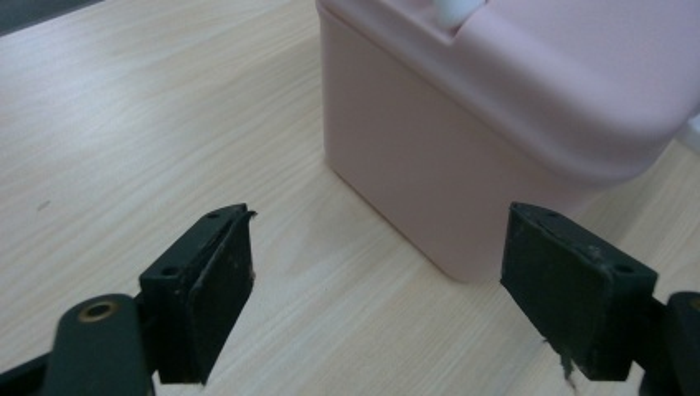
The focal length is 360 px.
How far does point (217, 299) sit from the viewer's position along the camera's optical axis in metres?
0.074

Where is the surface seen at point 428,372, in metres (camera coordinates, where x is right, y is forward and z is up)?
(0.045, 0.203, -0.099)

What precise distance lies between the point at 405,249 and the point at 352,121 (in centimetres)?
9.3

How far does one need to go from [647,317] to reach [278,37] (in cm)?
35.8

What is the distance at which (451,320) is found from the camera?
8.59 inches

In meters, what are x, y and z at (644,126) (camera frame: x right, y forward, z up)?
(0.087, 0.106, 0.021)

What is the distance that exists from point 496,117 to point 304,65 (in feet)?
0.794

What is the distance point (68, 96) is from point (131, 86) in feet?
0.157

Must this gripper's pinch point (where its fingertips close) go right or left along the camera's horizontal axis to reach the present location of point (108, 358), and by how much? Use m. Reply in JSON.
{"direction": "left", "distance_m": 0.045}

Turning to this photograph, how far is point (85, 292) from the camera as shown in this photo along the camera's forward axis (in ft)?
0.700

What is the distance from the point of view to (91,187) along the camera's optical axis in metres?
0.250

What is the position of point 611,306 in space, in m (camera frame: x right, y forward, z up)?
(0.047, 0.064, -0.019)

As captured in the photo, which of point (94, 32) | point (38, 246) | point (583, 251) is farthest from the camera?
point (94, 32)

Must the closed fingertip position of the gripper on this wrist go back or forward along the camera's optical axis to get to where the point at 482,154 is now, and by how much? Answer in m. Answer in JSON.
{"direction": "forward", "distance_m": 0.034}

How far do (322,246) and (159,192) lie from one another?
12.2cm

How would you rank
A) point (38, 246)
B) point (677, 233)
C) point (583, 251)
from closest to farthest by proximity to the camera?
point (583, 251) → point (38, 246) → point (677, 233)

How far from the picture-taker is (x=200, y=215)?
0.244 m

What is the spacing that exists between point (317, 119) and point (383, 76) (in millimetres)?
138

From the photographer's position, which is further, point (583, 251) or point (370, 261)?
point (370, 261)

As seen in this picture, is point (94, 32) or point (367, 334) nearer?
point (367, 334)

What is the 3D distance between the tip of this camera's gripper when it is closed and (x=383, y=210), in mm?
131

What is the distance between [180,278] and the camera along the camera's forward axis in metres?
0.065

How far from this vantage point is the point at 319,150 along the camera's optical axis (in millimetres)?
279

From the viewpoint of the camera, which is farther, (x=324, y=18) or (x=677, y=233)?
(x=677, y=233)

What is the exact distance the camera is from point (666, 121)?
106mm

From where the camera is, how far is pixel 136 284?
217 millimetres

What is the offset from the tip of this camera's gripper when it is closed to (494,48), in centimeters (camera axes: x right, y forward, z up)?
(3.8, 0.3, 5.7)
